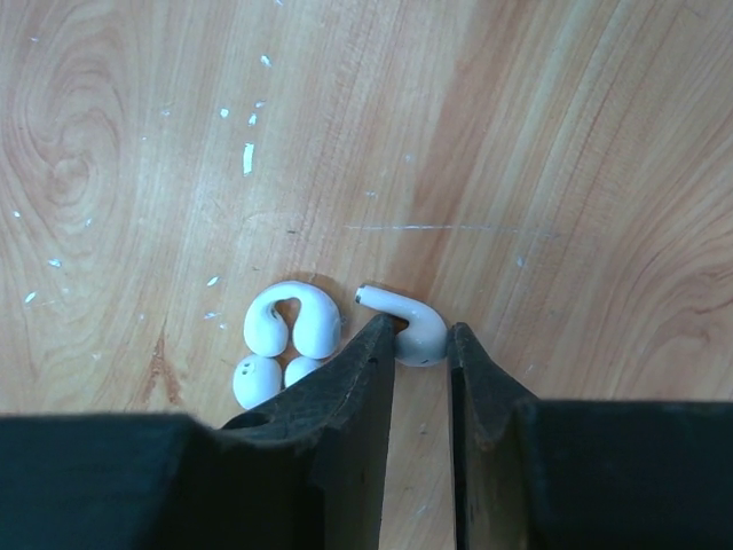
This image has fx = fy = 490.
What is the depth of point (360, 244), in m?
0.145
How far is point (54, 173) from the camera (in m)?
0.136
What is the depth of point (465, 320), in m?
0.153
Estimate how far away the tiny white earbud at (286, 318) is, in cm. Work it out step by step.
Real span ≈ 2.7 cm
Edge pixels: (245, 318), (339, 320)
Apparent span = √((339 − 245)² + (320 − 318)²) = 94 px
Distance from the camera = focal length × real span ÷ apparent span = 490 × 2.7 ÷ 94 = 14.1 cm
